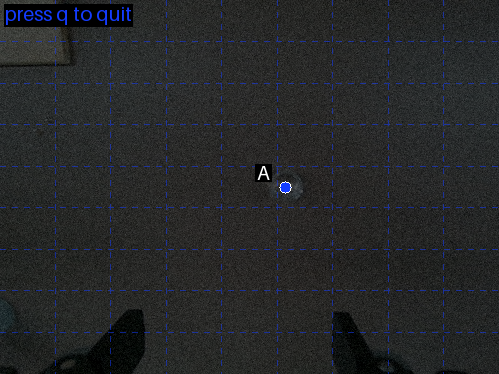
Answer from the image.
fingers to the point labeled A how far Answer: 39.0 cm.
